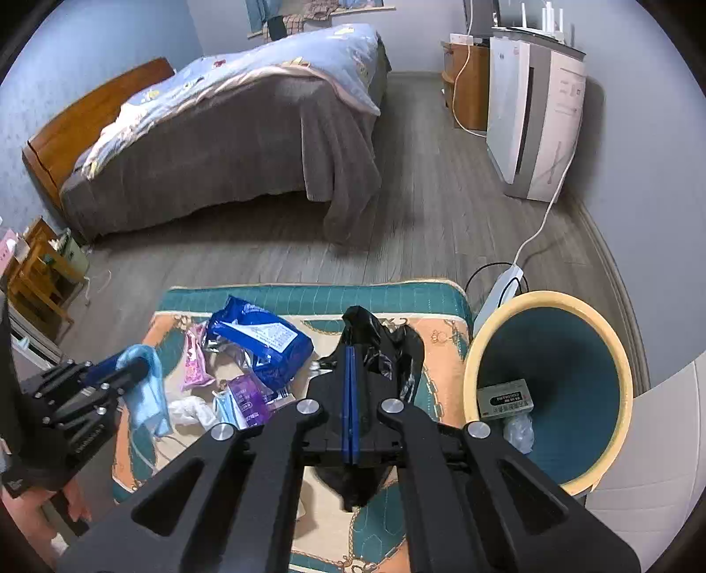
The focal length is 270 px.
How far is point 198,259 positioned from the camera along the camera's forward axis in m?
0.862

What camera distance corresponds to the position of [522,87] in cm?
50.1

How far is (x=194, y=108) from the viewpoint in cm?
57.2

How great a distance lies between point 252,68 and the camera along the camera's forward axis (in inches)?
19.73

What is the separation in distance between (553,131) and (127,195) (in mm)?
1645

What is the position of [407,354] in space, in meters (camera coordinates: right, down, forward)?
(0.029, 0.033, 0.130)

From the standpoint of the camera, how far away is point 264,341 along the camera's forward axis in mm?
301

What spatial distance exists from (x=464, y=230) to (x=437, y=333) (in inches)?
21.23

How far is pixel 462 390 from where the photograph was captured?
0.249m

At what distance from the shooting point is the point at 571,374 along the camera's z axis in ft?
1.032

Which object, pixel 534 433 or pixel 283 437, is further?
pixel 534 433

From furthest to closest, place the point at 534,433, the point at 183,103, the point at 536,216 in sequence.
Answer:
the point at 536,216
the point at 183,103
the point at 534,433

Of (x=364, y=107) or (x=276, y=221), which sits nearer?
(x=364, y=107)

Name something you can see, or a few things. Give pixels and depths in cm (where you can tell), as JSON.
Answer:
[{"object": "pink wrapper", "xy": [194, 361], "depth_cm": 34.3}, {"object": "wooden stool", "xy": [40, 273]}, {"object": "rug", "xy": [309, 295], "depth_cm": 38.1}, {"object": "mask", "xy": [148, 392], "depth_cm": 16.3}, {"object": "bed", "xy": [230, 145], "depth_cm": 64.4}, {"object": "small box", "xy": [505, 396], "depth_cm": 41.6}]

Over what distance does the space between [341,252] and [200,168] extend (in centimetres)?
53.7

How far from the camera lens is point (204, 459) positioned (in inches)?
2.10

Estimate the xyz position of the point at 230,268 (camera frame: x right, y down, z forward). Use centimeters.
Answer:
(-37.8, -6.4, 80.3)

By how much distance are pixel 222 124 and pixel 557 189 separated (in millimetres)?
1039
